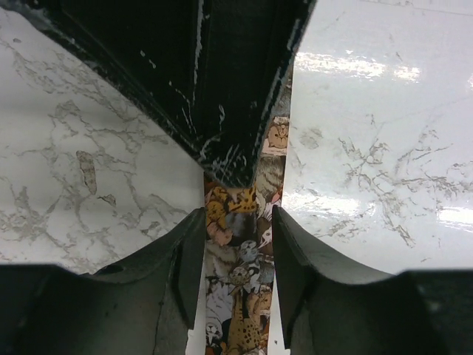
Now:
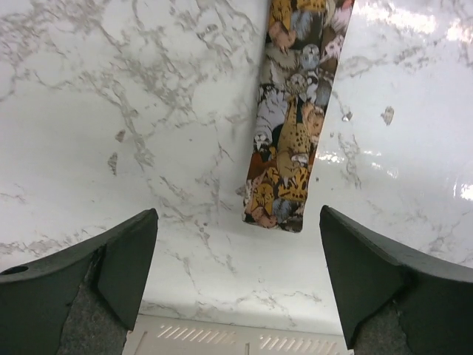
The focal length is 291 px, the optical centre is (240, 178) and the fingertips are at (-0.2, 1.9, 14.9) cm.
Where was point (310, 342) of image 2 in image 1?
out of view
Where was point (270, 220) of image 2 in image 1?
out of view
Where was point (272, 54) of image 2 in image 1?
[213, 249]
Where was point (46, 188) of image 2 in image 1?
out of view
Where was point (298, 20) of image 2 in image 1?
[232, 220]
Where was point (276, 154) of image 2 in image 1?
[227, 351]
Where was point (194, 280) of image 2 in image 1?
out of view
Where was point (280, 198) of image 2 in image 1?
out of view
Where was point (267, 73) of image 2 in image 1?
[211, 267]
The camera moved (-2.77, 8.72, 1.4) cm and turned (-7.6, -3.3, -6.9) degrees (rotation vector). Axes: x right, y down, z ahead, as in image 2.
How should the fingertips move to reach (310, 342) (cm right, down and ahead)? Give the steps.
In image 1: out of view, so can't triangulate
Estimated depth: about 22.9 cm
Right of the camera = (x - centre x) * depth / focal length = (310 - 240) * 22.9 / 291 = 5.5 cm
Down from the camera = (y - centre y) * depth / focal length = (342 - 178) * 22.9 / 291 = 12.9 cm
From the fingertips = (right, down, depth) - fingertips = (5.5, 12.9, 22.9) - (-0.2, 1.9, 14.9) = (5.7, 11.0, 8.0) cm
Would the fingertips close on that exact spot? no
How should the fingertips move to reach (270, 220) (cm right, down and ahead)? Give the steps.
In image 1: out of view, so can't triangulate
Estimated depth: about 17.2 cm
Right of the camera = (x - centre x) * depth / focal length = (270 - 240) * 17.2 / 291 = 1.8 cm
Down from the camera = (y - centre y) * depth / focal length = (220 - 178) * 17.2 / 291 = 2.5 cm
From the fingertips = (right, down, depth) - fingertips = (1.8, 2.5, 17.2) - (-0.2, 1.9, 14.9) = (2.0, 0.6, 2.3) cm
Would the fingertips close on that exact spot? no
